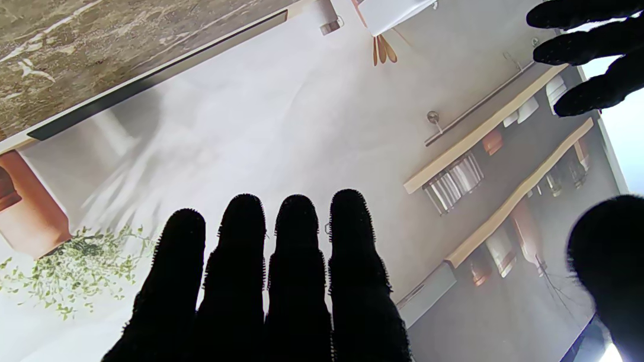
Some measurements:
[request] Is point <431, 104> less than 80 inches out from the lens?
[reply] Yes
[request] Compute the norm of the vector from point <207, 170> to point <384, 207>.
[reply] Straight line: 15.3 inches.
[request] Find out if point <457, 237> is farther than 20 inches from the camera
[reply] Yes
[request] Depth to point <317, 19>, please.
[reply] Point <317, 19> sits about 26.8 inches away.
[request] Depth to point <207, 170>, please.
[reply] 23.0 inches from the camera.
